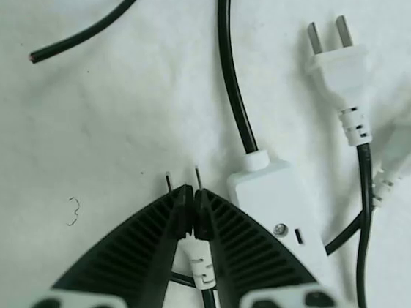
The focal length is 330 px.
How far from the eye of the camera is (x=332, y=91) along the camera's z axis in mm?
138

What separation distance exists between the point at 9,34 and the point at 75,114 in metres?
0.041

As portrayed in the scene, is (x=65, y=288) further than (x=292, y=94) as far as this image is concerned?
No

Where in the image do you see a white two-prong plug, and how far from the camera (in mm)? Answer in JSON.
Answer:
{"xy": [201, 266], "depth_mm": 149}

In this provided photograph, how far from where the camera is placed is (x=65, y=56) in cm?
14.1

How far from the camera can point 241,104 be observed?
141 mm

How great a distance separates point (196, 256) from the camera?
150 millimetres

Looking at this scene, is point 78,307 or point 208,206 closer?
point 78,307

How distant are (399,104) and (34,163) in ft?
0.541

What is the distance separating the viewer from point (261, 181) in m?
0.133

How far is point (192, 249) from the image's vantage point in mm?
150

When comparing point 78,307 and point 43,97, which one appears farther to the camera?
point 43,97

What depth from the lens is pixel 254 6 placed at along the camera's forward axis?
0.142m

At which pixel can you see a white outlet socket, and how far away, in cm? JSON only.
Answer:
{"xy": [269, 192], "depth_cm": 13.3}

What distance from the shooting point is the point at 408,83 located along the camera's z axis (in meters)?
0.149

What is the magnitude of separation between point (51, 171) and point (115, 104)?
4.0 cm

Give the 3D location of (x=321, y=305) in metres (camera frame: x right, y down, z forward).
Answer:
(0.026, 0.034, 0.073)

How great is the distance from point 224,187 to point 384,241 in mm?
83

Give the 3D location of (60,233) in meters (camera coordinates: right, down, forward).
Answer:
(-0.065, 0.036, 0.149)
